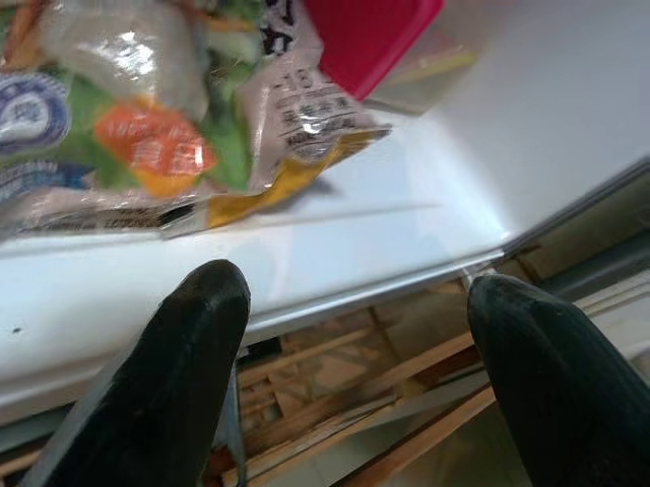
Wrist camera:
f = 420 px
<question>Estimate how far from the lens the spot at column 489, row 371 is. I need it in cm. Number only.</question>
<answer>9.3</answer>
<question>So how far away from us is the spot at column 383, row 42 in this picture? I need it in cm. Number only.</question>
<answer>16.3</answer>
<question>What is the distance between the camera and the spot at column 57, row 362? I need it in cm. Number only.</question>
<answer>10.3</answer>
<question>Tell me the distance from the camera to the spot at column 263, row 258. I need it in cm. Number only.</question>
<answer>14.0</answer>
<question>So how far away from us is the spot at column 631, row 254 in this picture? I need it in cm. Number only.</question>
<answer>18.9</answer>
